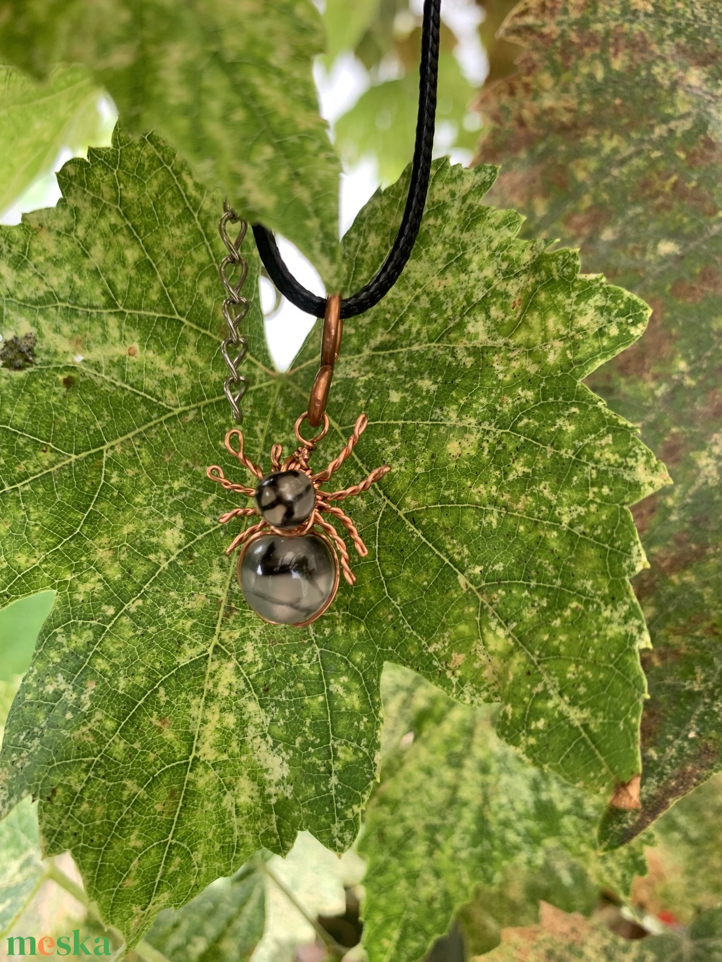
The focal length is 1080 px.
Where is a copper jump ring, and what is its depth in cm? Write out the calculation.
Pixel: (326, 360)
Edge pixels: (314, 426), (338, 294)
Apparent size = √((338 - 314)² + (426 - 294)²) = 134 px
Actual size ≈ 1.6 cm
Distance from the camera = focal length · actual size / apparent size = 1080 · 1.6 / 134 = 12.9 cm
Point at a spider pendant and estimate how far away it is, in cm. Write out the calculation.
Pixel: (291, 531)
Edge pixels: (285, 623), (304, 412)
Apparent size = √((304 - 285)² + (623 - 412)²) = 212 px
Actual size ≈ 2.6 cm
Distance from the camera = focal length · actual size / apparent size = 1080 · 2.6 / 212 = 13.2 cm
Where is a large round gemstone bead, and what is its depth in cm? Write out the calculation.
Pixel: (288, 577)
Edge pixels: (237, 573), (337, 580)
Apparent size = √((337 - 237)² + (580 - 573)²) = 100 px
Actual size ≈ 1.2 cm
Distance from the camera = focal length · actual size / apparent size = 1080 · 1.2 / 100 = 13.0 cm
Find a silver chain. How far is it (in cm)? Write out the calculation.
Pixel: (234, 310)
Edge pixels: (226, 200), (237, 423)
Apparent size = √((237 - 226)² + (423 - 200)²) = 223 px
Actual size ≈ 2.8 cm
Distance from the camera = focal length · actual size / apparent size = 1080 · 2.8 / 223 = 13.6 cm
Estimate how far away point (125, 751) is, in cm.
13.5
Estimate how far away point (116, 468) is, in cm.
13.8
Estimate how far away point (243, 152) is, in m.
0.098
